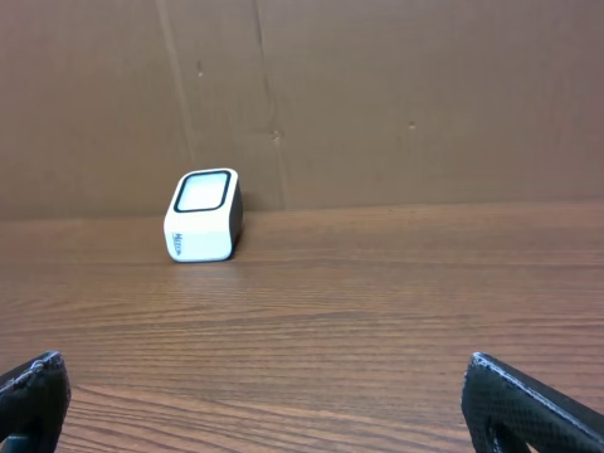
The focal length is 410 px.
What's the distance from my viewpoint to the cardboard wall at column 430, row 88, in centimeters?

Looks like 55.5 cm.

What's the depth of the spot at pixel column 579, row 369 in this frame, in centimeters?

Depth: 32.6 cm.

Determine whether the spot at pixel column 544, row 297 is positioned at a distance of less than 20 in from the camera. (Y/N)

Y

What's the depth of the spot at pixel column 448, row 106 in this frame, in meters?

The spot at pixel column 448, row 106 sits about 0.561 m away.

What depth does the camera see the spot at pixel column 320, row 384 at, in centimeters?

Looks like 33.4 cm.

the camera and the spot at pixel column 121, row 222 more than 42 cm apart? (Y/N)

Y

